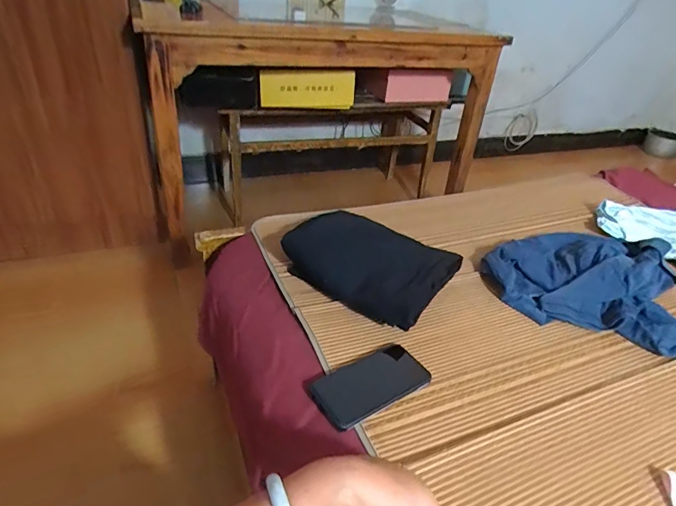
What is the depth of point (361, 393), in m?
0.571
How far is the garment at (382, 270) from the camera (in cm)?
76.4
